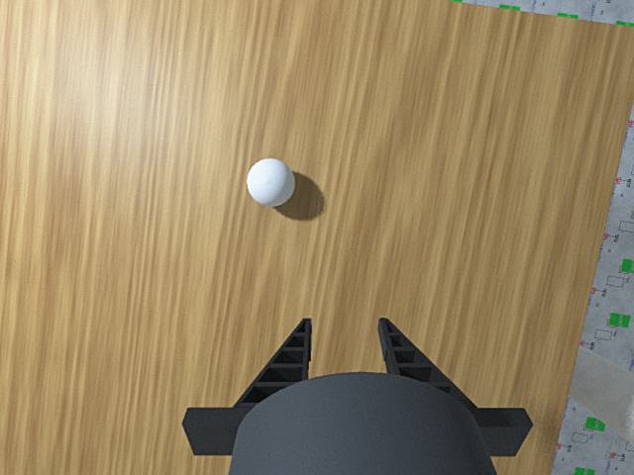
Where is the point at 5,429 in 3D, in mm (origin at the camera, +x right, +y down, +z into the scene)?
(-305, 189, 327)

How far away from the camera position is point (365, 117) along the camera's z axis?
29.6cm

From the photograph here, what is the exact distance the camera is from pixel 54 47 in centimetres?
30.0

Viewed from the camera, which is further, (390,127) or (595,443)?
(595,443)

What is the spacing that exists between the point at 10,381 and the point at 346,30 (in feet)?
1.494

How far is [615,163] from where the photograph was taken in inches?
11.48

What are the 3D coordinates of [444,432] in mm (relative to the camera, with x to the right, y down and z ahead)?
(28, 43, 74)

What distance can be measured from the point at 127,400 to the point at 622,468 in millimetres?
1569

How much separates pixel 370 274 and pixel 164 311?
0.195 meters

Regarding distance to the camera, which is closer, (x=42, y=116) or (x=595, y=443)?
(x=42, y=116)

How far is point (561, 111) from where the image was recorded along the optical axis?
0.952 ft

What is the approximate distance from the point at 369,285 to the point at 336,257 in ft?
0.131

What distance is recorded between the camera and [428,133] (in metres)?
0.295

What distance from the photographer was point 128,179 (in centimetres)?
30.7

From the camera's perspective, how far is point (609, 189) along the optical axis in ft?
0.962

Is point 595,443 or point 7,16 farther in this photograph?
point 595,443

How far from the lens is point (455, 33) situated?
0.289 meters
